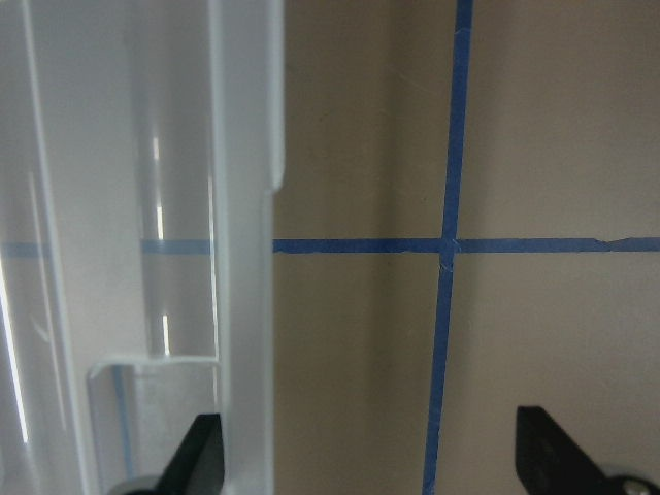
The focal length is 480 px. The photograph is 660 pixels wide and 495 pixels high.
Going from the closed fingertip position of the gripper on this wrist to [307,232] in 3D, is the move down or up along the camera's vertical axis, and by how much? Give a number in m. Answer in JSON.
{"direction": "up", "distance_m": 0.068}

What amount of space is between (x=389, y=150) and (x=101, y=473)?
1.059ft

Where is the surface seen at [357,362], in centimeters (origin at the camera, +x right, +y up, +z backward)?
(1.8, -8.4, -35.0)

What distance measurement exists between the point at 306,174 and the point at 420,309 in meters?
0.124

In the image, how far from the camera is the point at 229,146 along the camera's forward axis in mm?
305

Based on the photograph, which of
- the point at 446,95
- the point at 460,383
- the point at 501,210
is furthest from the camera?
the point at 460,383

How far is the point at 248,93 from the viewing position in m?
0.296

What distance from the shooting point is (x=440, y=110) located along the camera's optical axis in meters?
0.305

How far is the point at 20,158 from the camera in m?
0.300

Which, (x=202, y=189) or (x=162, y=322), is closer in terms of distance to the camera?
(x=202, y=189)

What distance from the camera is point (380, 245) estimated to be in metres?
0.327

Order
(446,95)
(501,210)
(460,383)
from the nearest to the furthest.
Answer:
1. (446,95)
2. (501,210)
3. (460,383)

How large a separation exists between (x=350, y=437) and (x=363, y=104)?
0.801 ft

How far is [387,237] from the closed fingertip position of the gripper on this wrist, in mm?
179

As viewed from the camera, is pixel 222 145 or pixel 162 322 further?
pixel 162 322

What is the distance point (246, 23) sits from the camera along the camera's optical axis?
286 mm

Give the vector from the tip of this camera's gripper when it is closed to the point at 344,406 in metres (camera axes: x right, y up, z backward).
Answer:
(-0.002, -0.062, -0.199)

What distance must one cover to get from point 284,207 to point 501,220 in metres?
0.147

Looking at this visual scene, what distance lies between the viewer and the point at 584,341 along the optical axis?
0.354m

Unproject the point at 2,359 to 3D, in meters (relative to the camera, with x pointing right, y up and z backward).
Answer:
(-0.232, -0.079, -0.335)

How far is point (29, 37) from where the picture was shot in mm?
281

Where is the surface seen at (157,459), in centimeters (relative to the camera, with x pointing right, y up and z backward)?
(-13.3, -16.1, -36.4)

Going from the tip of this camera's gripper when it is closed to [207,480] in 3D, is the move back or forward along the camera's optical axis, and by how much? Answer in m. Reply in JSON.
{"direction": "back", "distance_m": 0.033}

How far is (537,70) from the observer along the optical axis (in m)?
0.301

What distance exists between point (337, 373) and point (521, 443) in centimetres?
21.8

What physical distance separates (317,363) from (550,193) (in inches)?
7.88

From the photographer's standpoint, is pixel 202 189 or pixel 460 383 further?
pixel 460 383
